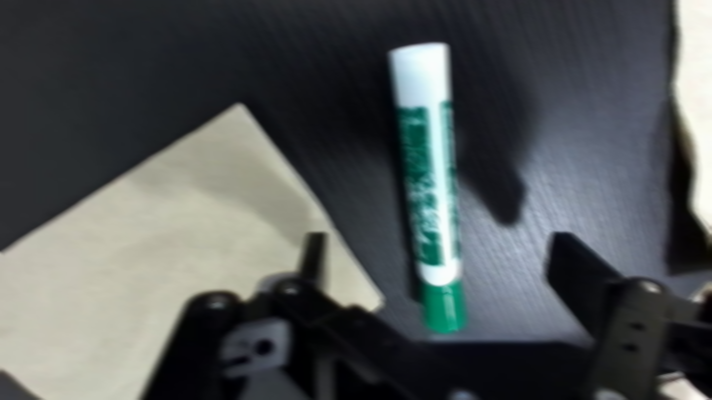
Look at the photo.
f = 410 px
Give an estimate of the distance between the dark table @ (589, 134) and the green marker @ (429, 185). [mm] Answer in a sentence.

The segment joining the dark table @ (589, 134) and the green marker @ (429, 185) has a length of 70mm.

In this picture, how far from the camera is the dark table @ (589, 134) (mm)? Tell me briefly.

The depth of the dark table @ (589, 134) is 162mm.

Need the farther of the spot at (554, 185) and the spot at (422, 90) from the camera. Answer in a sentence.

Of the two, the spot at (554, 185) and the spot at (422, 90), the farther is the spot at (554, 185).

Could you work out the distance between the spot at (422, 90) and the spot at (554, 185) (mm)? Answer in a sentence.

The straight-line distance between the spot at (422, 90) and the spot at (554, 185) is 78mm.

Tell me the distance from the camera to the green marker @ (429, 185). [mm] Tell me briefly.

From the lens, the green marker @ (429, 185) is about 148mm away.

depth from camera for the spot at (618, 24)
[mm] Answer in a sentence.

The distance from the camera to the spot at (618, 24) comes out to 145mm.

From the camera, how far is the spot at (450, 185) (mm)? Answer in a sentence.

In camera coordinates, the spot at (450, 185) has a depth of 150mm.

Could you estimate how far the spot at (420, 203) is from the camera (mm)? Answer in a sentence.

In camera coordinates, the spot at (420, 203) has a depth of 153mm.

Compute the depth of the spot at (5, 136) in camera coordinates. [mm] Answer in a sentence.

The estimated depth of the spot at (5, 136) from the camera is 144mm.

